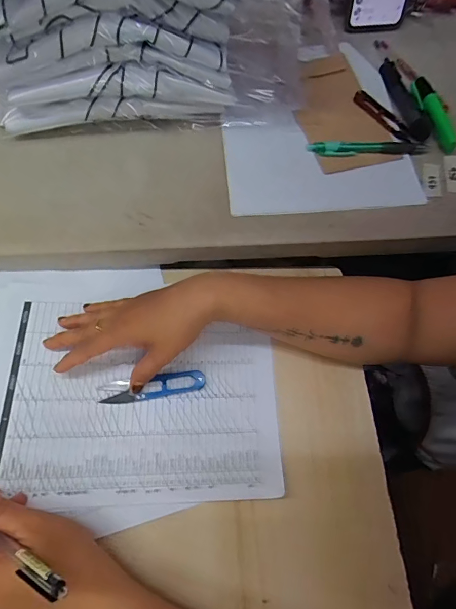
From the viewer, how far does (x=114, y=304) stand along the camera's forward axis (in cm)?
39.2

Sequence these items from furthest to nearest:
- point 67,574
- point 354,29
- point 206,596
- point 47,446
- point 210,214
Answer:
point 354,29 > point 210,214 > point 47,446 > point 206,596 > point 67,574

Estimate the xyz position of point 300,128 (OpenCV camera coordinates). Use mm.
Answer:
(89, -216, 468)

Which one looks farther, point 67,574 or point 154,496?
point 154,496

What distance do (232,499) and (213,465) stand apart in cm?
3.3

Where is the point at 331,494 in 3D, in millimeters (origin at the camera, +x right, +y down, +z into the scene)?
(96, 177, 356)

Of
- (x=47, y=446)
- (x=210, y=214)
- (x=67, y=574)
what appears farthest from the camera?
(x=210, y=214)

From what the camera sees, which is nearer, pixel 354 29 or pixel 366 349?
pixel 366 349

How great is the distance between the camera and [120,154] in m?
0.446

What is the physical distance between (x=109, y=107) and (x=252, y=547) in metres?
0.477

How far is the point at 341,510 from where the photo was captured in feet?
1.150

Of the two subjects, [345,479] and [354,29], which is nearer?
[345,479]

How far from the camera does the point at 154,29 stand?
382 millimetres

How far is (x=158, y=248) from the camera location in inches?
15.83

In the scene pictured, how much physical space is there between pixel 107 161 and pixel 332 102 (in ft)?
0.957

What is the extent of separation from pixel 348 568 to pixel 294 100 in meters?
0.482

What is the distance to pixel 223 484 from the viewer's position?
34.6cm

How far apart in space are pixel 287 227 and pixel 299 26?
22.1 centimetres

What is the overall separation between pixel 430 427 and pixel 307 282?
44.3 cm

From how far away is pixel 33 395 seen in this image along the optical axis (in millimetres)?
365

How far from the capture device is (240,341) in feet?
1.342

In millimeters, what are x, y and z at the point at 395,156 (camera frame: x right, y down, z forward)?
(199, -175, 453)

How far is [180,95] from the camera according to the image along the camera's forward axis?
0.435m
